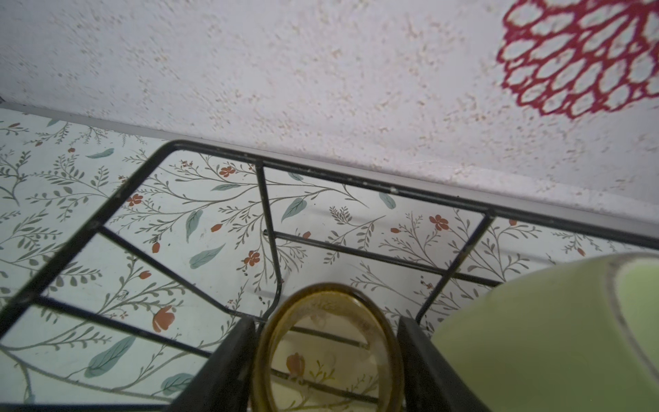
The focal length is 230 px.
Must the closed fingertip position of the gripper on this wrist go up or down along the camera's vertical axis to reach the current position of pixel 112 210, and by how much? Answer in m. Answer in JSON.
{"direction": "up", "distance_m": 0.047}

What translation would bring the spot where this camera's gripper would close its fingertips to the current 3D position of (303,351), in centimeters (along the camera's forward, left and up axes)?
(7.3, 1.8, -5.1)

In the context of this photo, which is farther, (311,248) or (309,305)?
(311,248)

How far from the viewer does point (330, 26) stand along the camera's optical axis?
20.7cm

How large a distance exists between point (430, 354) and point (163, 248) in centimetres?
22.7

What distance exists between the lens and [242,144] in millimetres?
319

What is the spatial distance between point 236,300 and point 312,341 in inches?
2.68

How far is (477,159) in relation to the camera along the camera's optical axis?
0.896 ft

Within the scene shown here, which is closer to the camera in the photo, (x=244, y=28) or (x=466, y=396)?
(x=466, y=396)

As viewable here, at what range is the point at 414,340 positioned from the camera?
0.258 feet

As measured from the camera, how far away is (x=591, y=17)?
0.565 ft

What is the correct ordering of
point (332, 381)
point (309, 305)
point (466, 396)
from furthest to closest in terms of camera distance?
point (332, 381), point (309, 305), point (466, 396)

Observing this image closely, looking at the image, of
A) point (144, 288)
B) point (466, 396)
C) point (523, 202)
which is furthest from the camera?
point (523, 202)

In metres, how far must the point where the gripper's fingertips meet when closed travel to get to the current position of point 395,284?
0.122

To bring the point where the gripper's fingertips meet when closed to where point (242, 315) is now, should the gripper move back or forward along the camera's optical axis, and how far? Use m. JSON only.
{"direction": "forward", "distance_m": 0.085}

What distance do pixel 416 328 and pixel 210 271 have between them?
177 mm

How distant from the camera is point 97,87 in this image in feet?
0.987

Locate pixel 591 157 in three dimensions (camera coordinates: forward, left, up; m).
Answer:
(0.245, -0.283, 0.044)

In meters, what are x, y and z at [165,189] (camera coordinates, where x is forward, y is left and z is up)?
(0.249, 0.175, 0.013)

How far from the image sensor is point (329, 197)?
0.252m

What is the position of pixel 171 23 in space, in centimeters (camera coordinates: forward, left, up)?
(23.0, 15.6, 16.6)

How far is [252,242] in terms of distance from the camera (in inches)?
8.55

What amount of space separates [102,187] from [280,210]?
0.632ft

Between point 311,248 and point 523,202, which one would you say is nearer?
point 311,248

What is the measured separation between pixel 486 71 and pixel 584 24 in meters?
0.064

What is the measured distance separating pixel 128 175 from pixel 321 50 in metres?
0.245

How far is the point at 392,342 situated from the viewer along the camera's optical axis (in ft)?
0.277
